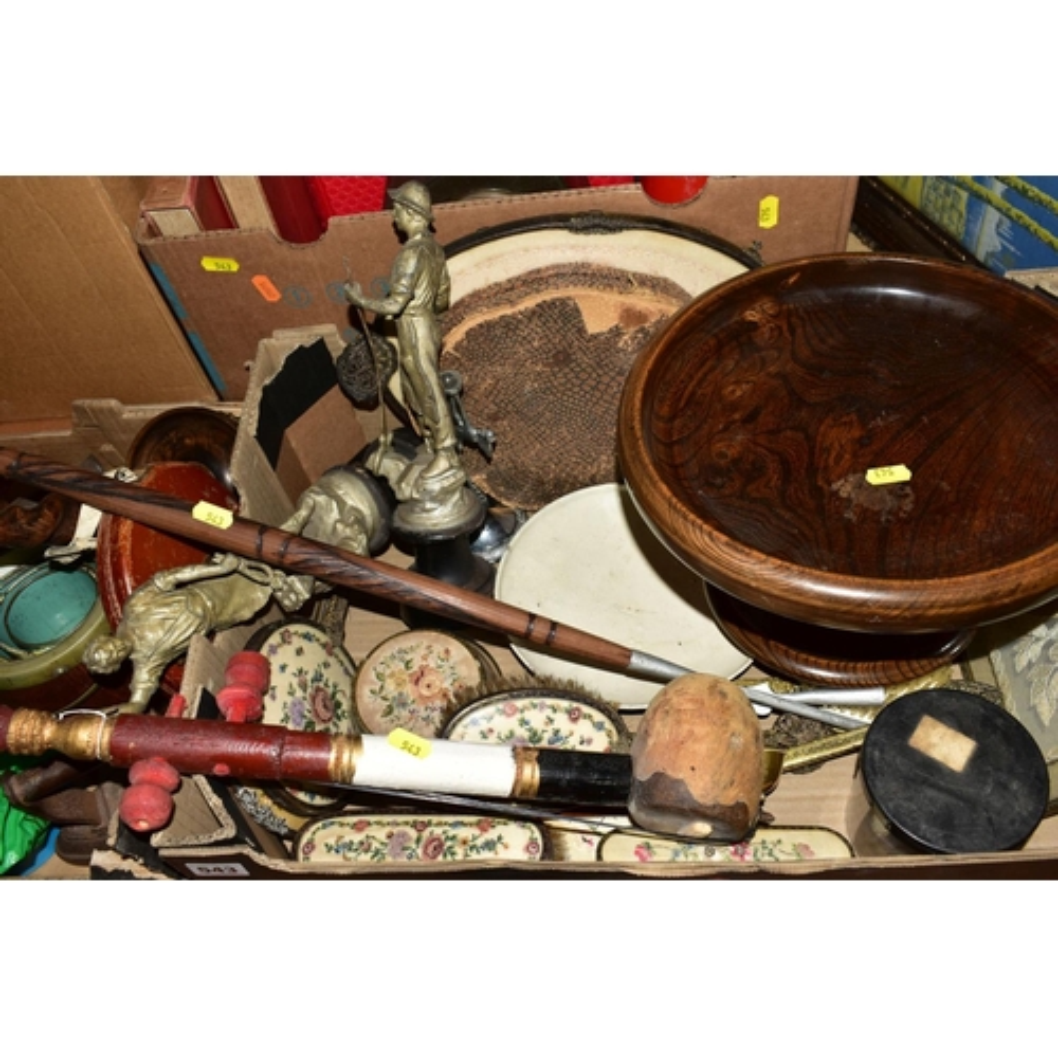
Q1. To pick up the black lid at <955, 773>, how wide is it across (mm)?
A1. Looks like 114mm.

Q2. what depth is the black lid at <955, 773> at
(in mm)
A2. The black lid at <955, 773> sits about 875mm away.

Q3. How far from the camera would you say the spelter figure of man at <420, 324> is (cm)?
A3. About 90.0cm from the camera.

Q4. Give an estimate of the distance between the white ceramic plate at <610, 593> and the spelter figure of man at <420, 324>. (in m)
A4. Approximately 0.237m.

